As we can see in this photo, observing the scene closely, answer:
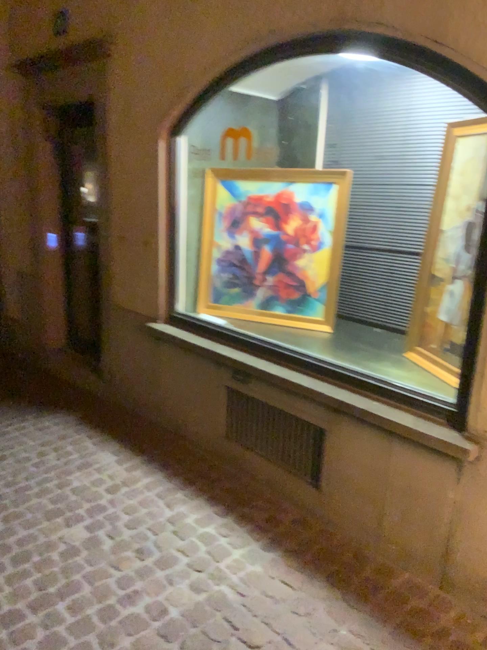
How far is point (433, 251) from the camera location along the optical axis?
8.28 feet

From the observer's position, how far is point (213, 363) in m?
3.00

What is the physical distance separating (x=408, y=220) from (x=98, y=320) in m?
2.77

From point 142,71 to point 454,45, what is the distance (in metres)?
1.93

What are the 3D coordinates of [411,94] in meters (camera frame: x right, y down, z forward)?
(0.92, -1.22, 2.97)

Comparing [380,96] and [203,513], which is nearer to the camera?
[203,513]

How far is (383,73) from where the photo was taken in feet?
10.1

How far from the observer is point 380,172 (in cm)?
316

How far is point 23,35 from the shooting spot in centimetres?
416

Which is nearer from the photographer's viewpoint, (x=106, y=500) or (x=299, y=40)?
(x=299, y=40)

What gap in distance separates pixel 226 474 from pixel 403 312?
1.37 metres

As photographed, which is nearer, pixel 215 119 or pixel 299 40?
pixel 299 40

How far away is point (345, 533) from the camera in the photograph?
7.95 ft

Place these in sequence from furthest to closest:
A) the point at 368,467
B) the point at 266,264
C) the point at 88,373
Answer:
the point at 88,373 → the point at 266,264 → the point at 368,467

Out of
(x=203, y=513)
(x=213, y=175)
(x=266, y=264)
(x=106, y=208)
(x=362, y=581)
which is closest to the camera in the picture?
(x=362, y=581)

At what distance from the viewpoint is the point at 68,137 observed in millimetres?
4309

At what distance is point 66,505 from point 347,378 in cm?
149

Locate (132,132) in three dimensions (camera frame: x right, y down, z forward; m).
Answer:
(-0.68, -1.14, 3.33)

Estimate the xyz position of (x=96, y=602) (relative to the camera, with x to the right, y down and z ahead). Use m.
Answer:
(-0.55, 1.07, 2.05)

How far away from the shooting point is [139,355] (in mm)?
3578

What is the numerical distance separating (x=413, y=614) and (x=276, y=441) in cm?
101

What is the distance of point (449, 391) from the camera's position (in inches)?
90.9

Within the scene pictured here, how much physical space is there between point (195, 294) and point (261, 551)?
1.68 metres
